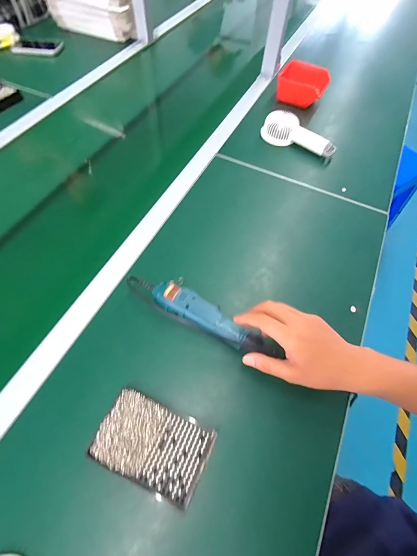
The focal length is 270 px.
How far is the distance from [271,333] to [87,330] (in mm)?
272

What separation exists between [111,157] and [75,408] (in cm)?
93.7

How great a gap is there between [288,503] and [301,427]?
92 millimetres

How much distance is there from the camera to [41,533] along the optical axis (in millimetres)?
306

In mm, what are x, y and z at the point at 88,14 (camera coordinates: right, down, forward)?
(-374, -821, 854)

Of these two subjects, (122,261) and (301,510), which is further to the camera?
(122,261)

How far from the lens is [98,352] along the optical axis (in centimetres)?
40.8

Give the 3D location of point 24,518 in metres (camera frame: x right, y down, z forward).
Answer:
(-0.209, 0.273, 0.311)

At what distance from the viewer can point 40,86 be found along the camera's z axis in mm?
866

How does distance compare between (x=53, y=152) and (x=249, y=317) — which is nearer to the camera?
(x=249, y=317)

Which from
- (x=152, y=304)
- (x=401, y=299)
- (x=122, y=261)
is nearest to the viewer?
(x=152, y=304)

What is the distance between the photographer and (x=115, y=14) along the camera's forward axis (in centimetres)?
84.8

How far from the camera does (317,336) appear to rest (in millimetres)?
324

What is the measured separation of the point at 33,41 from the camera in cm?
95.2

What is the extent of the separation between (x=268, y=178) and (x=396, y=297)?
3.394ft

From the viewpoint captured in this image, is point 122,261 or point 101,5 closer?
point 122,261

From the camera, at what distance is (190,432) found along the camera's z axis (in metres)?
0.347

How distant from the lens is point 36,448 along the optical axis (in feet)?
1.131

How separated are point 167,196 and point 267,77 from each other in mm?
524

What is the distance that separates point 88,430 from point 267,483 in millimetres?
247

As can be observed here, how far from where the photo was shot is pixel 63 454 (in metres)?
0.348

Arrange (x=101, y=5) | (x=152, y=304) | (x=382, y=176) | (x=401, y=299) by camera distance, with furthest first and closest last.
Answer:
(x=401, y=299) > (x=382, y=176) > (x=101, y=5) > (x=152, y=304)

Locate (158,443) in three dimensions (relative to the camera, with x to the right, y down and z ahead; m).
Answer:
(-0.063, 0.205, 0.340)
